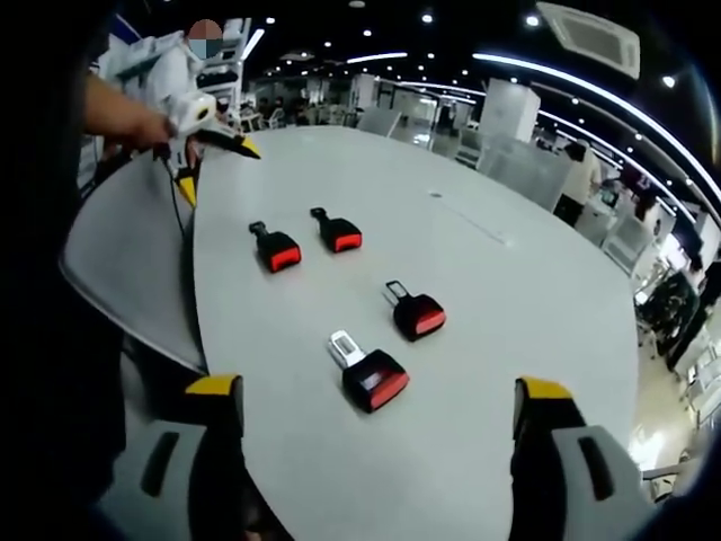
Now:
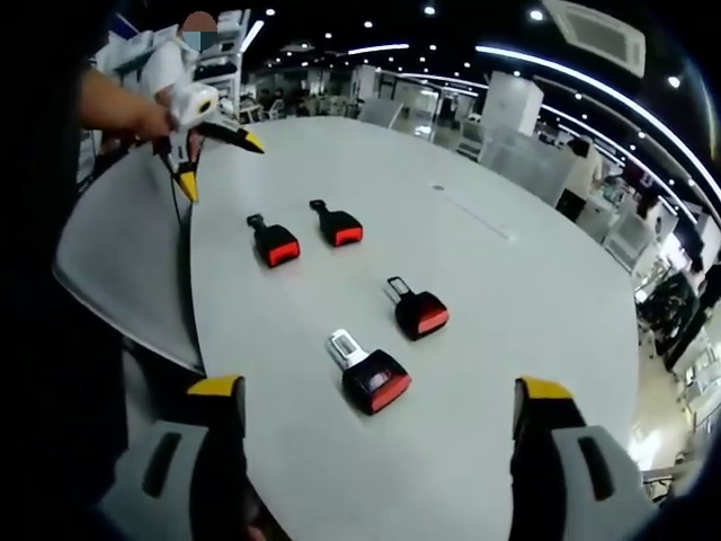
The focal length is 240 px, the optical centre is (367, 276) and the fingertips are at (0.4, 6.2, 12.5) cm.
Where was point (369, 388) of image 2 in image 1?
[369, 386]
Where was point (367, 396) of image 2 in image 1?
[367, 394]
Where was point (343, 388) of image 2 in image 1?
[342, 387]
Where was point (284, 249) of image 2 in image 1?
[285, 255]
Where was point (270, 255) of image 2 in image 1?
[272, 260]
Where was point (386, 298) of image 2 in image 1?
[385, 301]
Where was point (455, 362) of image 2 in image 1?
[453, 362]
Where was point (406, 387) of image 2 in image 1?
[404, 385]
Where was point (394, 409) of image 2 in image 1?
[393, 408]
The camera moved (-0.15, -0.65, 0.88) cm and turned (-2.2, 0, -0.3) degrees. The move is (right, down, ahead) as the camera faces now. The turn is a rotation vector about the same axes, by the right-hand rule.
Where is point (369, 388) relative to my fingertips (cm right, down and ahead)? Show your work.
In image 1: (369, 386)
Lens distortion: small
Corrected for the turn = (369, 386) rotated by (2.2, 0, 0.3) degrees = (368, 375)
Shift in y = 375 - 388 = -13 px
Pixels from centre = 375 - 276 = 99 px
Depth = (focal length * move down - pixels from centre * move ahead) / shift = (240 * (-0.65) - 99 * 0.88) / (-13) = (-156 - 87.12) / (-13) = -243.12 / (-13) = 18.7 cm
Right of the camera ≈ 0.2 cm
Down from the camera ≈ 9.4 cm
Offset = (right, down, depth) - fingertips = (0.2, 9.4, 18.7) - (0.4, 6.2, 12.5) = (-0.2, 3.2, 6.2) cm
Is that point where the fingertips would close? no
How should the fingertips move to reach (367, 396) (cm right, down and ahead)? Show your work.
In image 1: (367, 394)
Lens distortion: small
Corrected for the turn = (367, 394) rotated by (2.2, 0, 0.3) degrees = (366, 383)
Shift in y = 383 - 396 = -13 px
Pixels from centre = 383 - 276 = 107 px
Depth = (focal length * move down - pixels from centre * move ahead) / shift = (240 * (-0.65) - 107 * 0.88) / (-13) = (-156 - 94.16) / (-13) = -250.16 / (-13) = 19.2 cm
Right of the camera ≈ 0.0 cm
Down from the camera ≈ 10.5 cm
Offset = (right, down, depth) - fingertips = (0.0, 10.5, 19.2) - (0.4, 6.2, 12.5) = (-0.4, 4.3, 6.7) cm
Is that point where the fingertips would close? no
